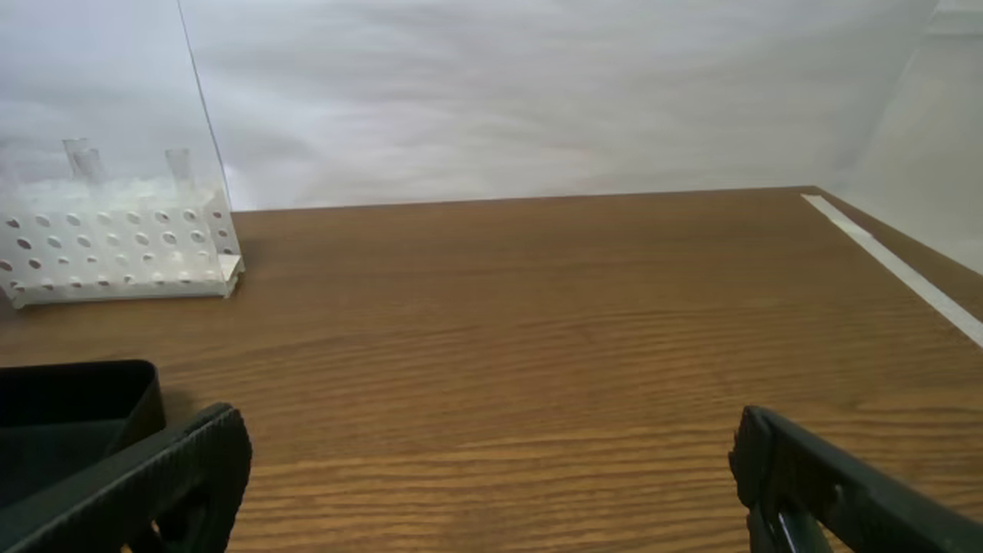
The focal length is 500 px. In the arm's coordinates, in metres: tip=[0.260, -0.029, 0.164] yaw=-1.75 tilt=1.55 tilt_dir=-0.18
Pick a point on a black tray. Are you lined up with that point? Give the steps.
Black tray: at (69, 407)
Spot straight below the gripper: below the picture
Gap right in the picture ≈ -0.267 m
Gap up in the picture ≈ 0.159 m
Picture right, in the arm's axes = (cos(yaw), sin(yaw)) = (cos(-1.75), sin(-1.75)) = (-0.178, -0.984)
Picture up, in the arm's axes = (-sin(yaw), cos(yaw)) = (0.984, -0.178)
Move = gap right × picture right + gap up × picture up = -0.267 × (-0.178, -0.984) + 0.159 × (0.984, -0.178) = (0.204, 0.234) m
New position = tip + move = (0.260, -0.029) + (0.204, 0.234) = (0.464, 0.205) m
Length of the move = √(0.204² + 0.234²) = 0.310 m
Lined up (within 0.02 m)? 0.310 ≥ 0.02, so no
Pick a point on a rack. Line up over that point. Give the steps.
Rack: at (114, 245)
Spot straight below the gripper: below the picture
Gap right in the picture ≈ -0.308 m
Gap up in the picture ≈ 0.291 m
Picture right, in the arm's axes = (cos(yaw), sin(yaw)) = (cos(-1.75), sin(-1.75)) = (-0.178, -0.984)
Picture up, in the arm's axes = (-sin(yaw), cos(yaw)) = (0.984, -0.178)
Move = gap right × picture right + gap up × picture up = -0.308 × (-0.178, -0.984) + 0.291 × (0.984, -0.178) = (0.341, 0.251) m
New position = tip + move = (0.260, -0.029) + (0.341, 0.251) = (0.601, 0.222) m
Length of the move = √(0.341² + 0.251²) = 0.423 m
Lined up already (within 0.02 m)? 0.423 ≥ 0.02, so no
